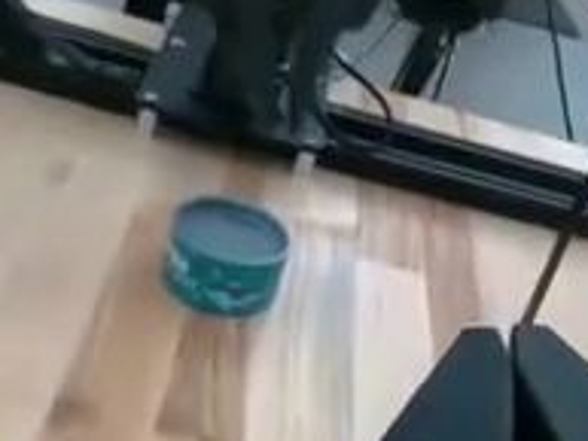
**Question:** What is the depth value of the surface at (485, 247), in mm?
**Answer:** 629 mm.

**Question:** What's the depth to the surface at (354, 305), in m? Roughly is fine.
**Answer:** 0.54 m.

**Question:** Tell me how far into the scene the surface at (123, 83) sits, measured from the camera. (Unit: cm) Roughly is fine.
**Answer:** 65 cm.

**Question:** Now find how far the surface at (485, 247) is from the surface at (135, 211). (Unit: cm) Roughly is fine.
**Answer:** 22 cm.

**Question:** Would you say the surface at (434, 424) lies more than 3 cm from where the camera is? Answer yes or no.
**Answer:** Yes.

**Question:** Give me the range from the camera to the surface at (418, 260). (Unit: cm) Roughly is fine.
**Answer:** 59 cm.

